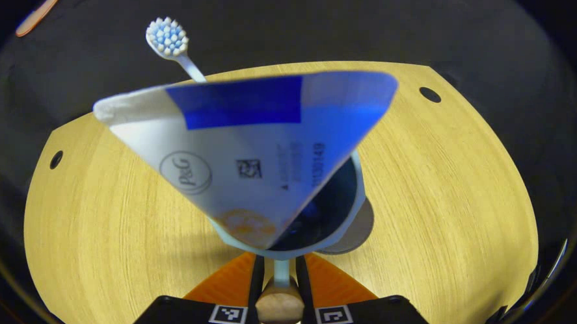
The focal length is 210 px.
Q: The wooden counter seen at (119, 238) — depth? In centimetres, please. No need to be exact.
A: 21
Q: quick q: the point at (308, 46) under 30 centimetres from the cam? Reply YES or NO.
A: NO
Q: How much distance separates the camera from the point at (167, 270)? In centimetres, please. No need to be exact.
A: 19
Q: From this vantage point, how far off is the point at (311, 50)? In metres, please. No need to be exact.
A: 0.37
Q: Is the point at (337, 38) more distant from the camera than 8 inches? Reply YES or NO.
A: YES
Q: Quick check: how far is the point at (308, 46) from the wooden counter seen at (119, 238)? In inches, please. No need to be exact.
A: 20
